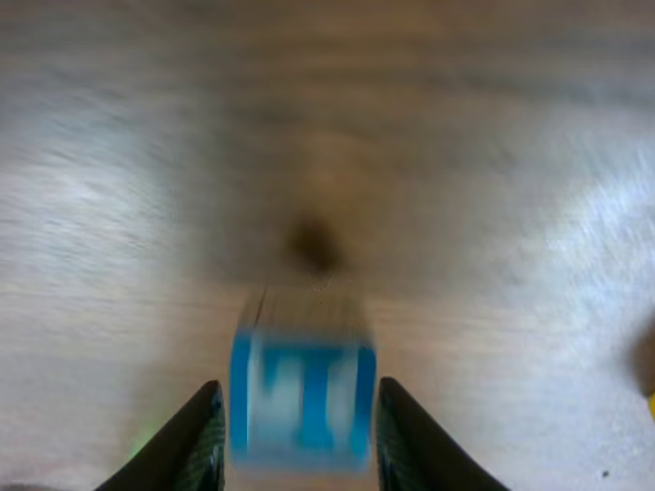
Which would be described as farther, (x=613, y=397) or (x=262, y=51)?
(x=613, y=397)

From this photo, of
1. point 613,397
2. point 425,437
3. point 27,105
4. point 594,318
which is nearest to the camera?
point 425,437

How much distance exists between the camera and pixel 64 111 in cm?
9.9

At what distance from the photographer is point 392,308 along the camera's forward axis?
13.2 centimetres

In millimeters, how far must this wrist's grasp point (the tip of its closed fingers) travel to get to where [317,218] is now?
45

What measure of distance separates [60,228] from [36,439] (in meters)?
0.190

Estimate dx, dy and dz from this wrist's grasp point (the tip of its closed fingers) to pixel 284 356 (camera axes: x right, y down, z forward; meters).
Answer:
(-0.004, -0.010, 0.003)

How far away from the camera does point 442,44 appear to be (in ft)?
0.268

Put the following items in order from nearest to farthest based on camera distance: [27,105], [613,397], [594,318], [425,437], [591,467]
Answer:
[425,437] < [27,105] < [594,318] < [613,397] < [591,467]

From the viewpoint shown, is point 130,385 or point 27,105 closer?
point 27,105

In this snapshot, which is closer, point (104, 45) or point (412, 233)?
point (104, 45)

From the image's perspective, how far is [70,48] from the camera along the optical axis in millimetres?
89

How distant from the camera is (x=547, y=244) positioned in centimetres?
11.0

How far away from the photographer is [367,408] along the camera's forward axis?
9.8cm

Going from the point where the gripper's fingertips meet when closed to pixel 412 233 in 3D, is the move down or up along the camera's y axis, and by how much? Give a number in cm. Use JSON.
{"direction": "up", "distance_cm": 3.7}

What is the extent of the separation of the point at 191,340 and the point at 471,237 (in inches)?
3.99

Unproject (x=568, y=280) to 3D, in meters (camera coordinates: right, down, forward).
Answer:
(0.062, 0.009, 0.117)

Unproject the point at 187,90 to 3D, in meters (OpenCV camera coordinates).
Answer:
(-0.030, -0.033, 0.093)

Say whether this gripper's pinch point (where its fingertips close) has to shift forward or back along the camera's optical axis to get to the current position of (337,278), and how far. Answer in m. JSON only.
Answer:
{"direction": "forward", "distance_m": 0.031}

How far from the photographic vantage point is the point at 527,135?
0.301ft

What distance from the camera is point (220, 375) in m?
0.170

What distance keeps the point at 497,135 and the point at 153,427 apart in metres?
0.201

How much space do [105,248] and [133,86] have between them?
56 millimetres

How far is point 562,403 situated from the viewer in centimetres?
15.5

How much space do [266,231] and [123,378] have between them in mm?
112

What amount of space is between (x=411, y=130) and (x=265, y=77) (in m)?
0.032

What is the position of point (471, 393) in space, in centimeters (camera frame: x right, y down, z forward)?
(5.0, 5.2, 15.7)
